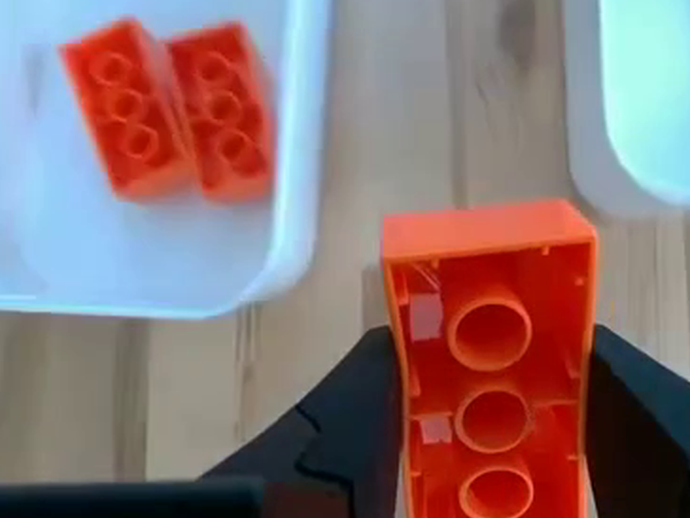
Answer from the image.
Give me the range from the camera to the red brick at x=484, y=293. Tell me briefly. If something is missing from the image, reply 'not visible'. The depth is 8.8 cm.
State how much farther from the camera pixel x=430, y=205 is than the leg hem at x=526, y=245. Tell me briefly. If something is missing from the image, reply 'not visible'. not visible
If you stretched a string from pixel x=135, y=8 straight to pixel x=543, y=500, how long would it be? Tell me briefly. Approximately 25.7 cm.
Need depth of the can at x=378, y=132 from the camera. Tell me briefly. If something is missing from the image, reply 'not visible'. not visible
